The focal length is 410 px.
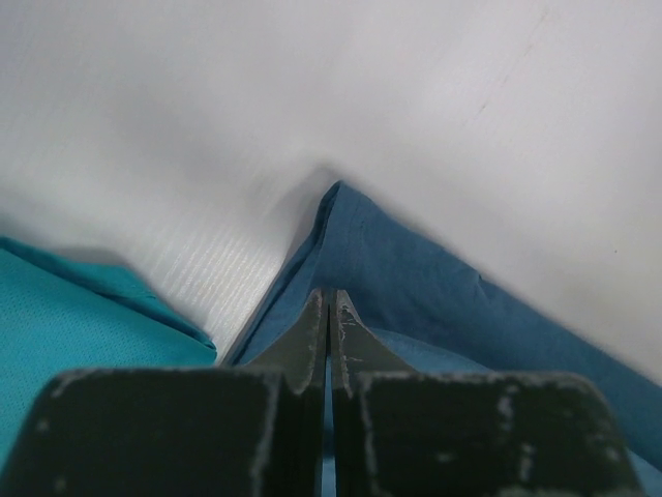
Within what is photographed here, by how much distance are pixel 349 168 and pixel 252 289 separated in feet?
0.26

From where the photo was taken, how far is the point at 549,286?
0.26 m

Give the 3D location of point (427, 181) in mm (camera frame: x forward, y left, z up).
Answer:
(217, -50, 38)

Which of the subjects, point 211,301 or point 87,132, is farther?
point 211,301

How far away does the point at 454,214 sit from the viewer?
22.7 centimetres

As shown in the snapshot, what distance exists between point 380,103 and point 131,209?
0.13m

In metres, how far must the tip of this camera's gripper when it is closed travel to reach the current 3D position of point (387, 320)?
0.09

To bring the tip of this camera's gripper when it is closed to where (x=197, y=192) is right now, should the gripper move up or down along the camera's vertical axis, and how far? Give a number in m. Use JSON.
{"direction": "up", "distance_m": 0.045}

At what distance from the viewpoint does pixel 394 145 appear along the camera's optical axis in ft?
0.68

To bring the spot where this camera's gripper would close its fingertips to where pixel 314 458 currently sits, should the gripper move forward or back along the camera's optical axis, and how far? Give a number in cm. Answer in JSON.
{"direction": "back", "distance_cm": 8.7}

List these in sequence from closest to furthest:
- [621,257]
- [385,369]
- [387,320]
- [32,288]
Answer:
[385,369] → [32,288] → [387,320] → [621,257]

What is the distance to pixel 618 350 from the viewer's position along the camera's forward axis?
29.3 centimetres

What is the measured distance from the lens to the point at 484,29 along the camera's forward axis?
20.4 centimetres

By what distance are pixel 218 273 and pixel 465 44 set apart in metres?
0.17

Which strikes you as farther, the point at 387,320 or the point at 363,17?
the point at 387,320

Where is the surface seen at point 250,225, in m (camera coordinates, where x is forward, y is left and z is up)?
(0.196, 0.041, 0.013)

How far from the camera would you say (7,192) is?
0.17 metres

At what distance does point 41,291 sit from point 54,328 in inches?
0.64

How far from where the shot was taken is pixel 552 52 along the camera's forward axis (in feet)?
0.71

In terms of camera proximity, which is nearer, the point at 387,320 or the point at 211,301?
the point at 211,301

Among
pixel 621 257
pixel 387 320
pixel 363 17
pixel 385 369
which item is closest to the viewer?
pixel 385 369

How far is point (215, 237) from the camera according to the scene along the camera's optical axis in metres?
0.19

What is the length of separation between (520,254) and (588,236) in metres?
0.05

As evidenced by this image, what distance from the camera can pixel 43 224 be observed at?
0.563 feet

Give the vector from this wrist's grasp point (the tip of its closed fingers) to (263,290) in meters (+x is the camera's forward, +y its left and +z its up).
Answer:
(0.057, 0.035, -0.002)

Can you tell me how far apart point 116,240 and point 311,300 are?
10.6 cm

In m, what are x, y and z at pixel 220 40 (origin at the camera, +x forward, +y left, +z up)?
(0.173, 0.049, 0.091)
